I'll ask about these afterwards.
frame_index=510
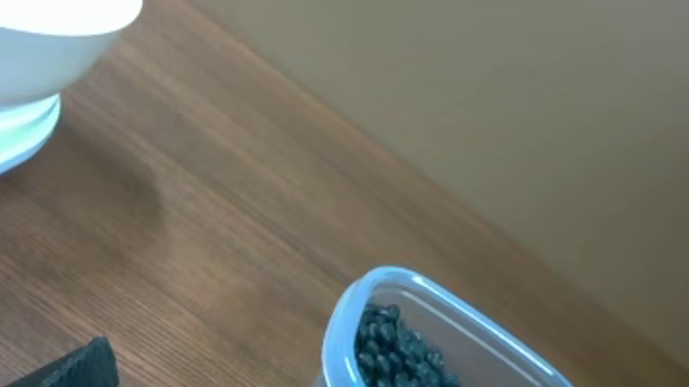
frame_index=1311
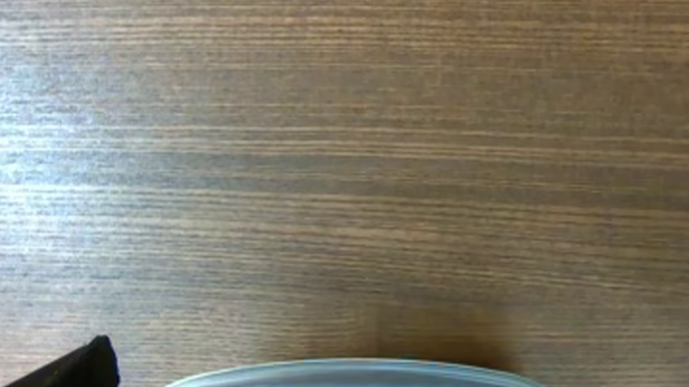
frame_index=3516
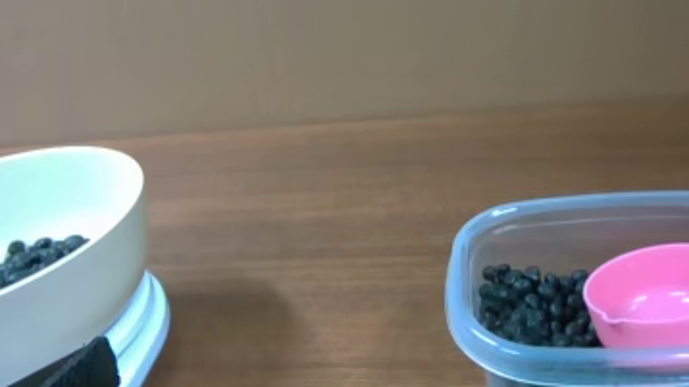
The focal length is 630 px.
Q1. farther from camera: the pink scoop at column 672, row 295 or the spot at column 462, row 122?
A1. the spot at column 462, row 122

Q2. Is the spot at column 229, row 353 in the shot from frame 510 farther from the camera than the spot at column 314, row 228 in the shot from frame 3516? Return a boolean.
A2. false

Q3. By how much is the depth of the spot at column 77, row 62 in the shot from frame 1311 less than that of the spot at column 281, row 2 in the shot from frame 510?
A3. 34.0 cm

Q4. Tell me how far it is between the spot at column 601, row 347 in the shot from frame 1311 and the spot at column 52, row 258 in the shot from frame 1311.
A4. 22.4 cm

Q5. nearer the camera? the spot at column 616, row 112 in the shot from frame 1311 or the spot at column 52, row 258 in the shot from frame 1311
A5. the spot at column 616, row 112 in the shot from frame 1311

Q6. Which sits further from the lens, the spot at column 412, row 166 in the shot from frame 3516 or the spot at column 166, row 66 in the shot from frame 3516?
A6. the spot at column 166, row 66 in the shot from frame 3516

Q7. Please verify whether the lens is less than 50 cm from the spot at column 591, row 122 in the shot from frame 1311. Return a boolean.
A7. true

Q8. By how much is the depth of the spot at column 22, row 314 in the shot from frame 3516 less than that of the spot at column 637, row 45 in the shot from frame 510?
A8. 24.4 cm

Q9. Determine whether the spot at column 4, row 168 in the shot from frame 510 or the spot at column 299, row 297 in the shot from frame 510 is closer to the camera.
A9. the spot at column 4, row 168 in the shot from frame 510

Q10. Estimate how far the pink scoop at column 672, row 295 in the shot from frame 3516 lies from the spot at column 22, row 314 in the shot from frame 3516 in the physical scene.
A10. 29.5 cm

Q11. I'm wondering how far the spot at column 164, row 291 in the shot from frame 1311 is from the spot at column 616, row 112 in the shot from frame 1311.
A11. 19.5 cm

